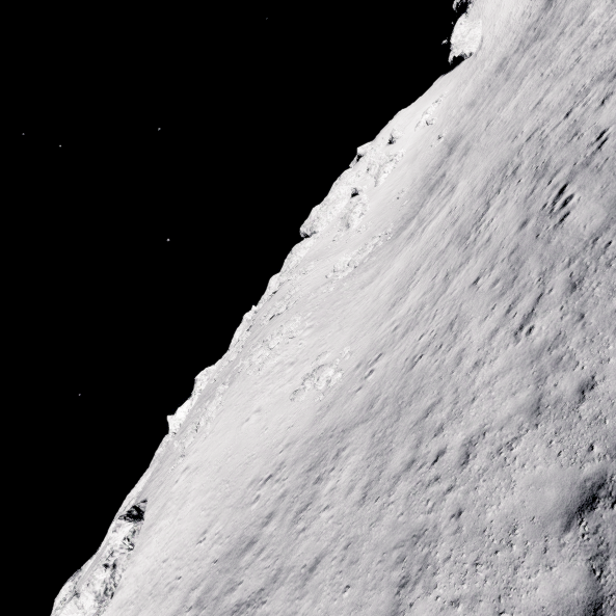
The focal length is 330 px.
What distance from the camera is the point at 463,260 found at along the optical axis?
1751cm

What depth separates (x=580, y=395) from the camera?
7.15 meters

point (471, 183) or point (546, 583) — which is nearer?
point (546, 583)

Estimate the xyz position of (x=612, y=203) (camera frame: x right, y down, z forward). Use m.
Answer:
(9.56, -3.31, 10.16)

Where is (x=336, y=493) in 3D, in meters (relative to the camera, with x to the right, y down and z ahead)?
(1.08, 7.03, 12.74)

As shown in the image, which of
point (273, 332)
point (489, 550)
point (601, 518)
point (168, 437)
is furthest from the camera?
point (168, 437)

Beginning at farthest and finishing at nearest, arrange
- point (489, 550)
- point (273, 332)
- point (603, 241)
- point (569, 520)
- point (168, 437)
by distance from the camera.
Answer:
1. point (168, 437)
2. point (273, 332)
3. point (603, 241)
4. point (489, 550)
5. point (569, 520)

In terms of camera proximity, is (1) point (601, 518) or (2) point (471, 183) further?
(2) point (471, 183)

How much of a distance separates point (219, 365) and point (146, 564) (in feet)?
93.3

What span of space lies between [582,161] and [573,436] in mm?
12510

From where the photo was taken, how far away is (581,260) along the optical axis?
32.2 feet

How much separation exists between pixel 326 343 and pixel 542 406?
19.2m

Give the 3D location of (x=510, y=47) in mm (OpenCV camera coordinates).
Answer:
(34371, -44239, 54628)

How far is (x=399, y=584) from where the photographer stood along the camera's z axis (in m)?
7.69

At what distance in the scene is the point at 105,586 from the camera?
23.5 metres

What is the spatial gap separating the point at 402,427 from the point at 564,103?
22.2 m

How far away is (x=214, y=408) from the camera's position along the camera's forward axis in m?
33.4

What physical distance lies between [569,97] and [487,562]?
25.5 m

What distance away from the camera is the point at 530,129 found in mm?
21935

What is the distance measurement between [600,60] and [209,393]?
44.8 metres

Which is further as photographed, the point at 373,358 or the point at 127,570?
the point at 127,570

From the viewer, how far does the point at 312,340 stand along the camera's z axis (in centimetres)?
2914

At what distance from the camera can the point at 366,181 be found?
75.2 metres
